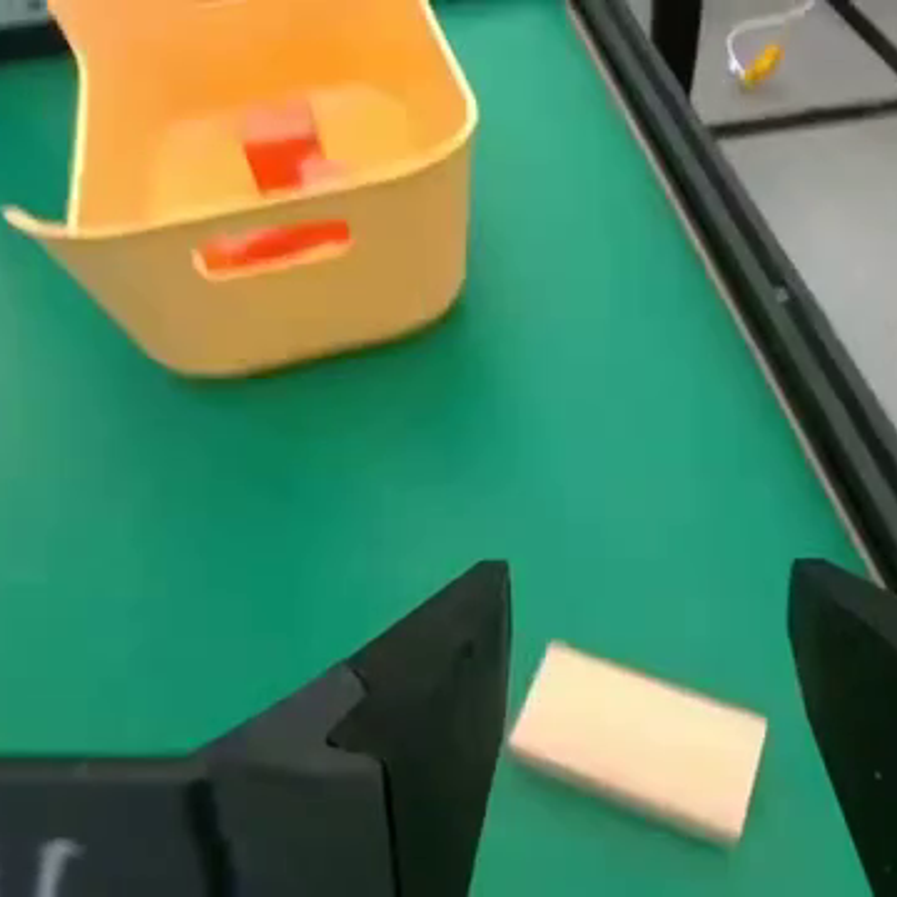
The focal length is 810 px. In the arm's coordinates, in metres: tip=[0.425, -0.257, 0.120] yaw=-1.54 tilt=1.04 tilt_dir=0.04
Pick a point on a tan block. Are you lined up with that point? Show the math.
Tan block: pixel (636, 743)
Spot straight below the gripper: (621, 829)
Error right in the image ~ 0.004 m
Error up in the image ~ 0.017 m
Image right, in the arm's axes = (cos(yaw), sin(yaw)) = (cos(-1.54), sin(-1.54)) = (0.031, -1.000)
Image up, in the arm's axes = (-sin(yaw), cos(yaw)) = (1.000, 0.031)
Move = error right * image right + error up * image up = 0.004 * (0.031, -1.000) + 0.017 * (1.000, 0.031) = (0.017, -0.003) m
New position = tip + move = (0.425, -0.257) + (0.017, -0.003) = (0.442, -0.260) m
Distance to move = sqrt(0.017**2 + (-0.003)**2) = 0.017 m
Lined up (within 0.02 m)? 0.017 < 0.02, so yes
